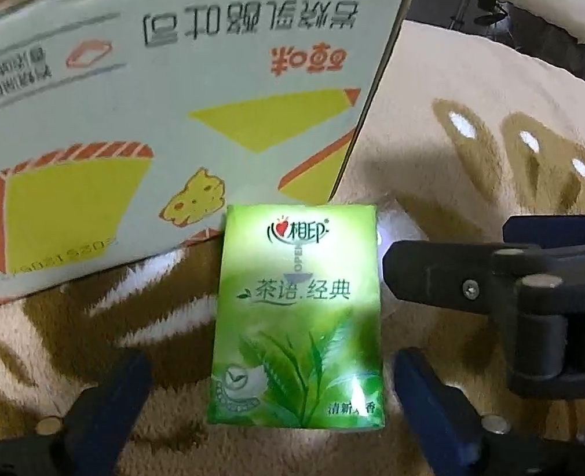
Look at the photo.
- Which is the more distant of the box @ (104, 109) and the spot at (2, 46)?
- the box @ (104, 109)
- Which is the more distant of the green pack @ (298, 318) and the spot at (498, 38)?
- the spot at (498, 38)
- Which is the more distant of the spot at (556, 420) and the spot at (220, 0)?
- the spot at (556, 420)
- Which is the more distant of the spot at (203, 80) and the spot at (378, 169)?
- the spot at (378, 169)
- Distance of the box @ (104, 109) relative to the green pack @ (298, 318) (centimetres)?
- 7.8 cm
- Is the spot at (33, 190) more than 13 cm from where the picture was taken?
- no
- Distance between the spot at (498, 38) and the spot at (2, 46) please
(in centimetres)
- 179.5 cm
